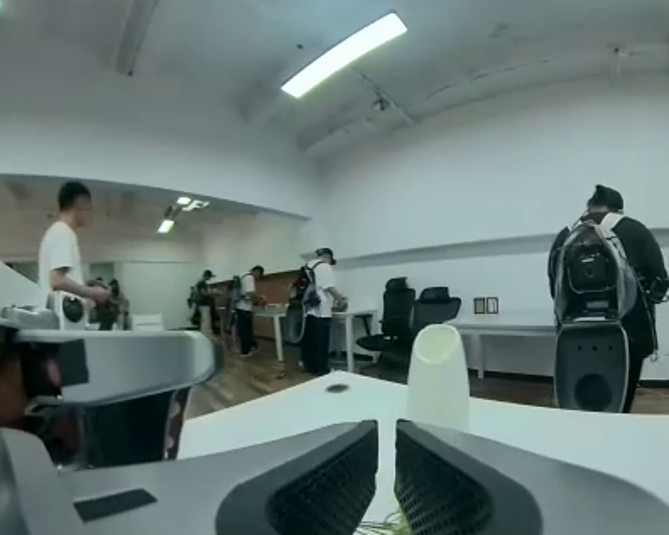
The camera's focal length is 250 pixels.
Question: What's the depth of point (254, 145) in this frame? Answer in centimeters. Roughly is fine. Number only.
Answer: 331

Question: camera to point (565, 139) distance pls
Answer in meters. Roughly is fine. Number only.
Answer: 1.71

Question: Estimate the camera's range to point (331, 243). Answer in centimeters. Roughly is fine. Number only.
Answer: 380

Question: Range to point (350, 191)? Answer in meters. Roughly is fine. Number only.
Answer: 3.59

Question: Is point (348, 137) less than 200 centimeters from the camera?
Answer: No

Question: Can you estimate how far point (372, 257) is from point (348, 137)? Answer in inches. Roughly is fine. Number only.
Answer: 68

